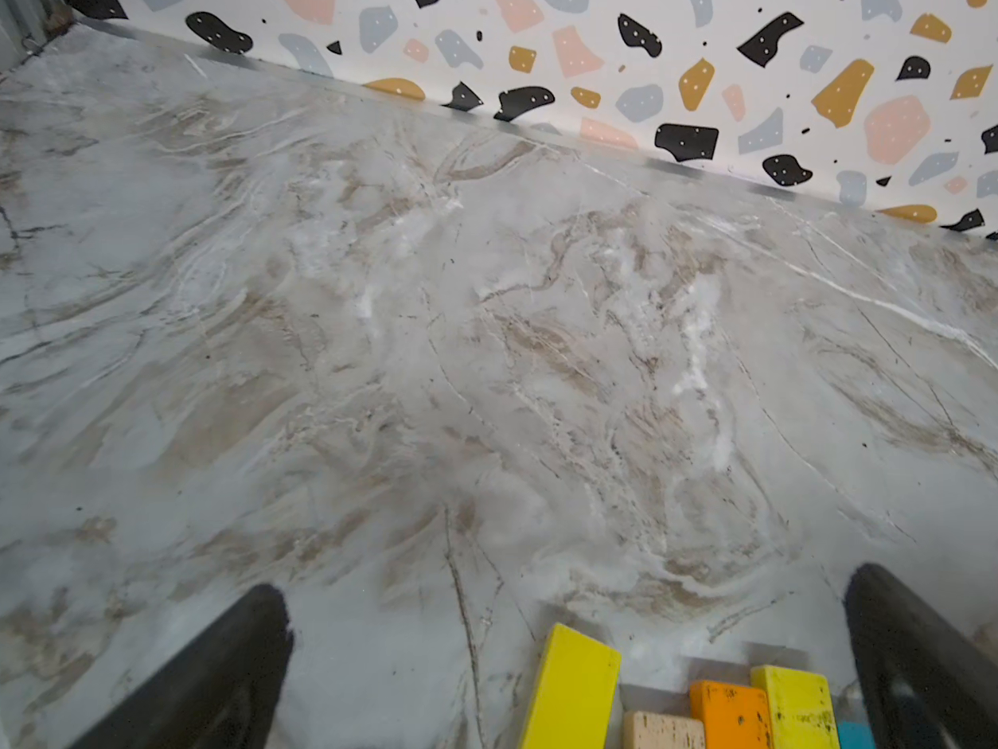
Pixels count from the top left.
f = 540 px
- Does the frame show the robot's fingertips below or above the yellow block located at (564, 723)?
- Above.
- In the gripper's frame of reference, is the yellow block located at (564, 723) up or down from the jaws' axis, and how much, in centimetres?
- 13.7 cm down.
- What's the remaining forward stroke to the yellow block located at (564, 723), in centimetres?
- About 5.2 cm.
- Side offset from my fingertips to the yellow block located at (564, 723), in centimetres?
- 0.6 cm to the right.
